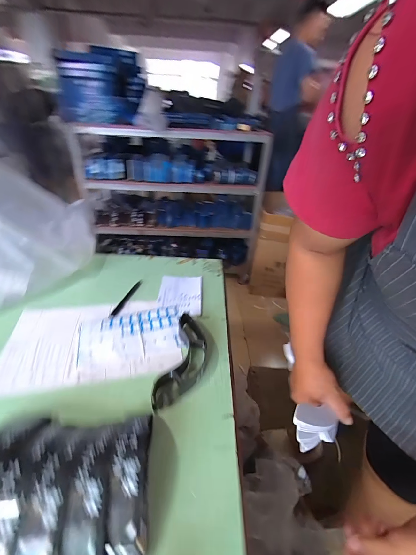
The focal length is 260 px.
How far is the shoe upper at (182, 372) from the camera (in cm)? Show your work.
Edges: (193, 317), (155, 412)
Actual span: about 18.1 cm
Span in pixels = sqrt((193 - 155)^2 + (412 - 317)^2) = 102 px
Depth = focal length * actual span / span in pixels = 260 * 18.1 / 102 = 46.1 cm
